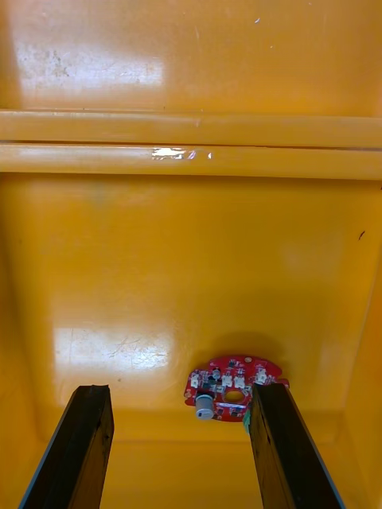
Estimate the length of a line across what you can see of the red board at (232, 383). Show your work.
Real span ≈ 7.7 cm
Endpoints: (196, 411), (265, 359)
Apparent span = √((265 - 196)² + (411 - 359)²) = 86 px
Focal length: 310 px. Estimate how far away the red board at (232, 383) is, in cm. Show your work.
Distance from the camera = focal length · real span / apparent span = 310 · 7.7 / 86 = 27.8 cm
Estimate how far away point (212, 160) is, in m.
0.16
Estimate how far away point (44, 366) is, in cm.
28.6
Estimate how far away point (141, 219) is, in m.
0.24
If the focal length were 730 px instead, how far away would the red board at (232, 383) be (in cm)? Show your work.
Distance from the camera = focal length · real span / apparent span = 730 · 7.7 / 86 = 65.4 cm
